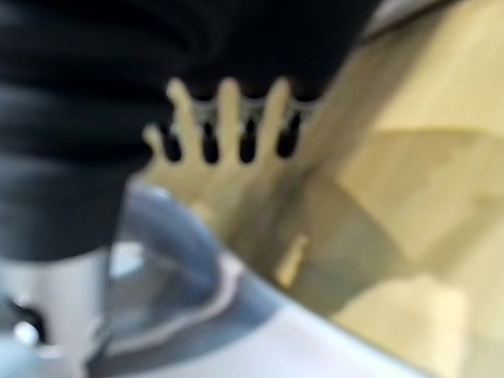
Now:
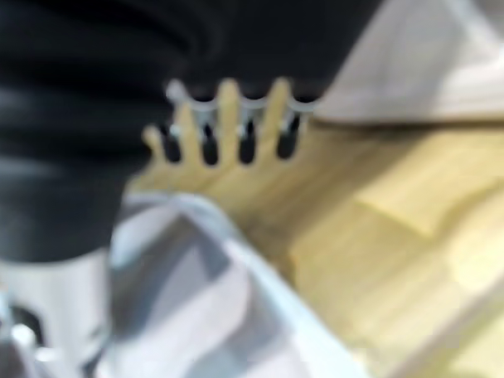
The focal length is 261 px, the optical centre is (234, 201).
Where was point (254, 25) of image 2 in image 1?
on the gripper
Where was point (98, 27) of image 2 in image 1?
on the gripper
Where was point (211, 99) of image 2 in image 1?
on the gripper
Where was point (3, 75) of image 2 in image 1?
on the gripper
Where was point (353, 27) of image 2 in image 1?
on the gripper
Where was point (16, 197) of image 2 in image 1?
on the gripper
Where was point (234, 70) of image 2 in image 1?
on the gripper
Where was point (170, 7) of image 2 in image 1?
on the gripper
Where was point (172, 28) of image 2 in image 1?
on the gripper
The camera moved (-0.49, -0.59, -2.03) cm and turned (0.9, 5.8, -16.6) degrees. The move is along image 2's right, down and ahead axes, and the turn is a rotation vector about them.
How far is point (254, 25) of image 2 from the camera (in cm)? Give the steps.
Match in image 1: it moves with the camera, so can't triangulate
Depth by eye ~ 6.9 cm
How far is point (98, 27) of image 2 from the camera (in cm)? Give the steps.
Match in image 1: it moves with the camera, so can't triangulate
Depth by eye ~ 5.0 cm
